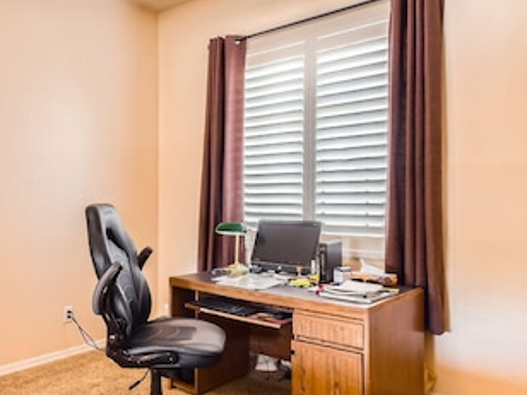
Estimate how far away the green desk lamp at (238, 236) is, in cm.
293.4
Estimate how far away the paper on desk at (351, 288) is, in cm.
243.9
